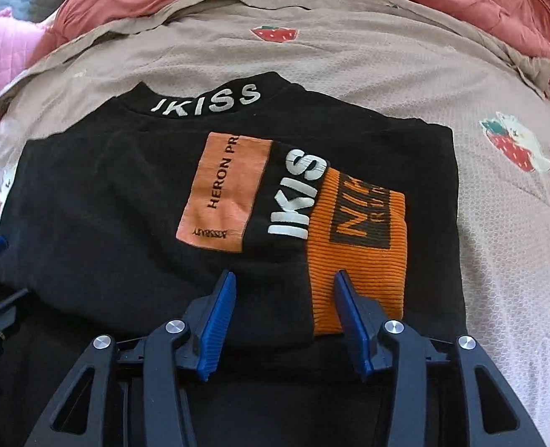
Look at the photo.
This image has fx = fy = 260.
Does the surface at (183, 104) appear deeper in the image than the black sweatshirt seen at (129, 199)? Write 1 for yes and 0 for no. 1
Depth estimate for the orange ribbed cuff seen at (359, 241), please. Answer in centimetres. 12cm
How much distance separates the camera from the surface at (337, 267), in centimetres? 11cm
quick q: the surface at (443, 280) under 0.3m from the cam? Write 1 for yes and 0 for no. 1
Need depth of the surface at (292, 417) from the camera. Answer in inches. 4in
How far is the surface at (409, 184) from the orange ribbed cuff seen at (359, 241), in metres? 0.06m
